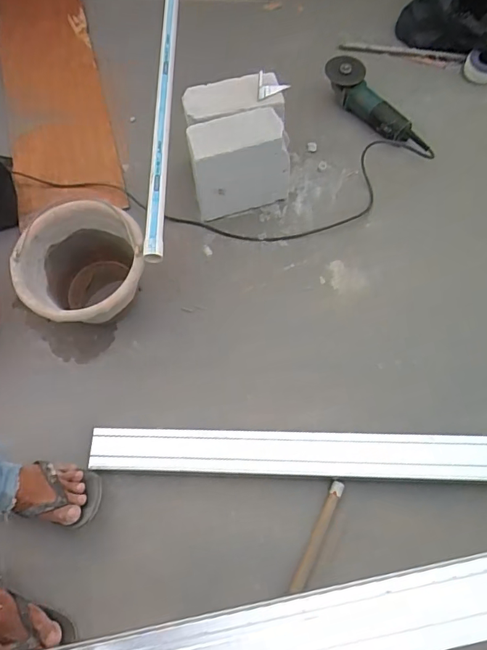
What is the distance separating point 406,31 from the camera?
123.1 centimetres

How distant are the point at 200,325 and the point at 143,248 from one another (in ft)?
0.68

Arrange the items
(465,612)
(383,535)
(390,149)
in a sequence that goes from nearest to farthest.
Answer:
(465,612)
(383,535)
(390,149)

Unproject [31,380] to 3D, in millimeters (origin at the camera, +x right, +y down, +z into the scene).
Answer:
(-436, 115, 958)

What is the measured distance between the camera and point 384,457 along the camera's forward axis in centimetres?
82.0

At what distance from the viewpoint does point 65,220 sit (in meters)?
0.93

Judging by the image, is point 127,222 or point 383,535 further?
point 127,222

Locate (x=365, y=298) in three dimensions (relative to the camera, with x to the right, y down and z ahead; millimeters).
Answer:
(260, -56, 996)

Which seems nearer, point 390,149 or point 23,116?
point 390,149

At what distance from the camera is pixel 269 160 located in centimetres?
96.7

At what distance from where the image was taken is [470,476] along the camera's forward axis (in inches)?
31.25

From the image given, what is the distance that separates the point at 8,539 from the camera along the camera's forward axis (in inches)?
32.53

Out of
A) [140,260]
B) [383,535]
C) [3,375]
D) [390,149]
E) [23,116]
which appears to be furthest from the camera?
[23,116]

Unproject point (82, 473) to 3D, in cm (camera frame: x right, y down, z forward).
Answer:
(-28.7, 26.5, 83.2)

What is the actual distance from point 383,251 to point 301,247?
178mm

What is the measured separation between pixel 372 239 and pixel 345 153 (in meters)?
0.23

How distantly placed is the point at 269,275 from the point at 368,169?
0.35 m

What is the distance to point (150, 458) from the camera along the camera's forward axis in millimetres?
855

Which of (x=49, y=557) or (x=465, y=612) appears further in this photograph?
(x=49, y=557)

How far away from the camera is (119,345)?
3.202 ft

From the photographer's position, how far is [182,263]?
41.18 inches

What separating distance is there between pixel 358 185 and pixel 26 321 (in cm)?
81.4

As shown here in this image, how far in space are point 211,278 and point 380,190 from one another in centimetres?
44.3
